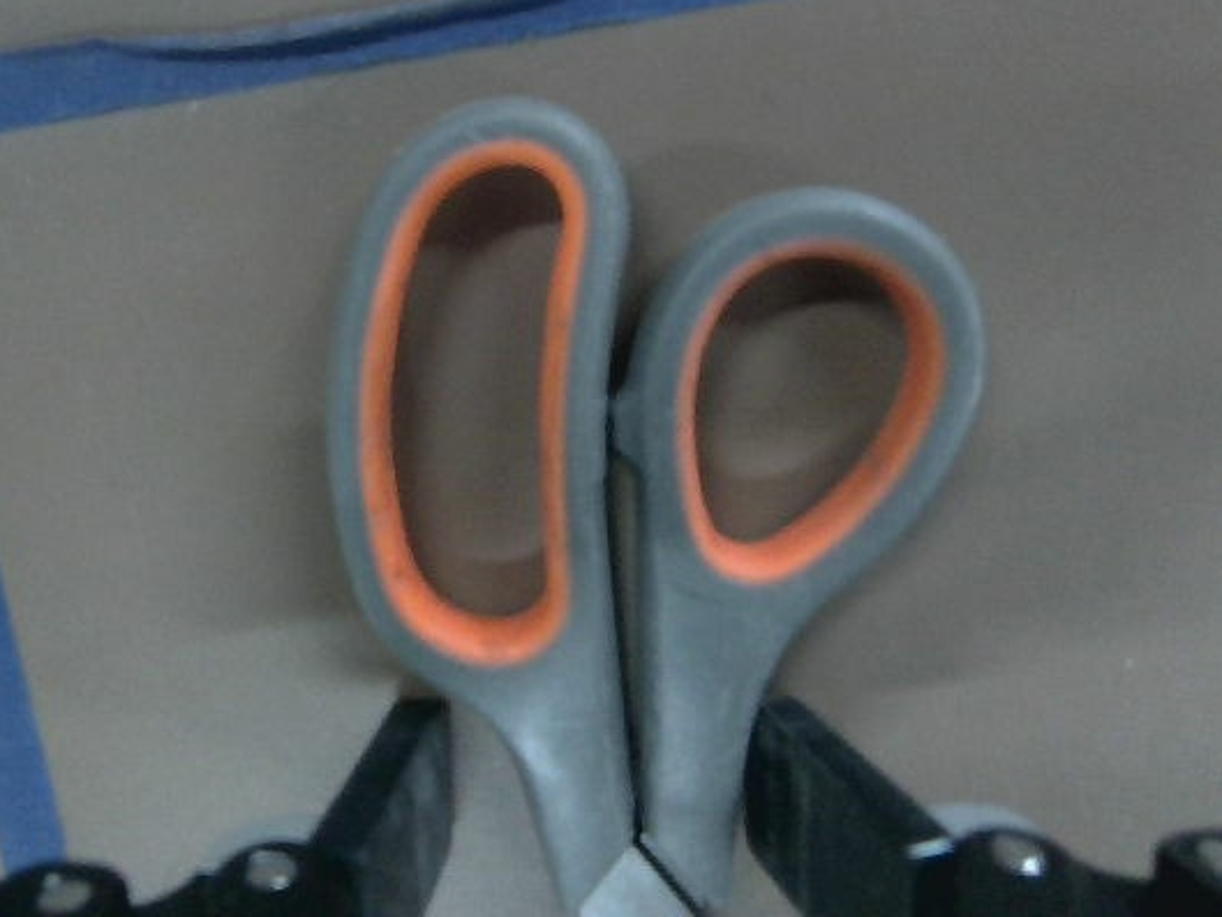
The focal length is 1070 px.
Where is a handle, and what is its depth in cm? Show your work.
Position in the image: (539, 668)
Edge pixels: (336, 506), (604, 504)
Span in the image = √((604 - 336)² + (506 - 504)²) = 268 px
True span ≈ 3.4 cm
Distance from the camera = focal length · true span / span in the image = 1070 · 3.4 / 268 = 13.6 cm
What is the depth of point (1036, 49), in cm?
13.1
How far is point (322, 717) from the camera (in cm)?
14.7
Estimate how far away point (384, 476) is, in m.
0.137
